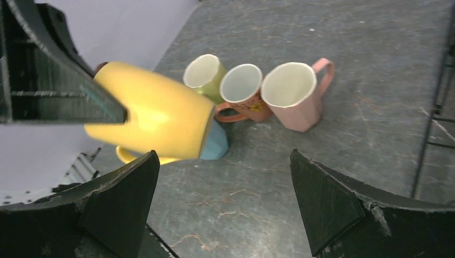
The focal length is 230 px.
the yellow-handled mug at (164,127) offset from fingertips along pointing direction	4.3 centimeters.
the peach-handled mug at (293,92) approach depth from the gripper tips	20.4 centimeters.
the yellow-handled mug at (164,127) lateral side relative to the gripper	Left.
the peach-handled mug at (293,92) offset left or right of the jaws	11.1 centimeters to the right.
